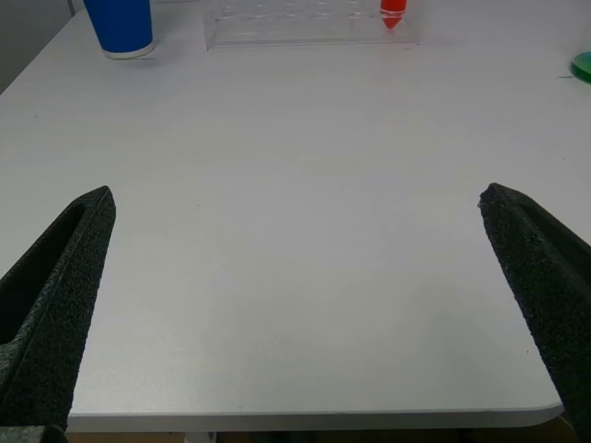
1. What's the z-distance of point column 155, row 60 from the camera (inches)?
approx. 19.3 in
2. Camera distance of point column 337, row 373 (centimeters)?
approx. 22.7 cm
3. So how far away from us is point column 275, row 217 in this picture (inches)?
approx. 12.1 in
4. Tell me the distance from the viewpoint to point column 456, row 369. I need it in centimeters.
approx. 22.9 cm
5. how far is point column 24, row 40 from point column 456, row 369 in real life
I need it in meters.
approx. 0.851 m
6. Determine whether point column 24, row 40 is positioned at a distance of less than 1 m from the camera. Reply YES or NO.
YES
